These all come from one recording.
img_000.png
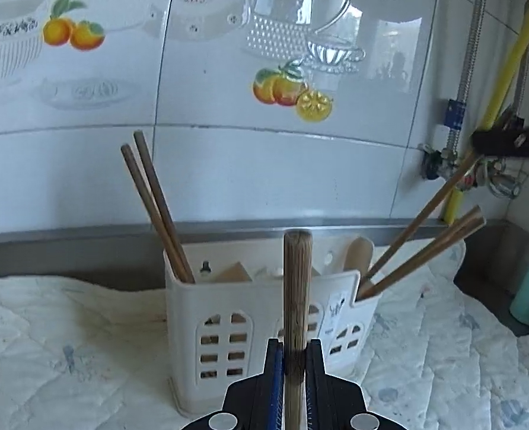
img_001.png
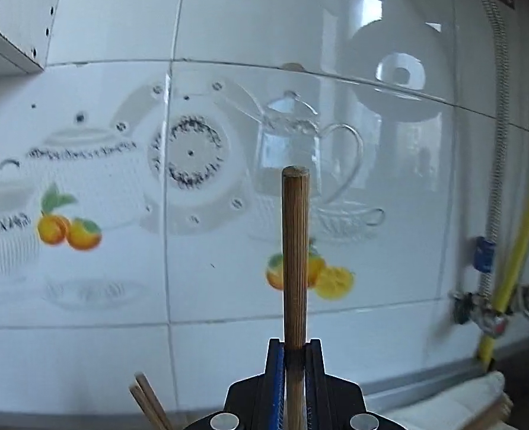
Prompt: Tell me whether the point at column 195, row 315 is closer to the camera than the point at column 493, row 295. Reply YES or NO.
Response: YES

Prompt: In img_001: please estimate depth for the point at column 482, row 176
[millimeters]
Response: 424

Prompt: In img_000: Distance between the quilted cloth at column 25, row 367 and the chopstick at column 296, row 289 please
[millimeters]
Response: 341

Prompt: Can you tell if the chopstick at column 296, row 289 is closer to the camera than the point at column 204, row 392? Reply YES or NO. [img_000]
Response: YES

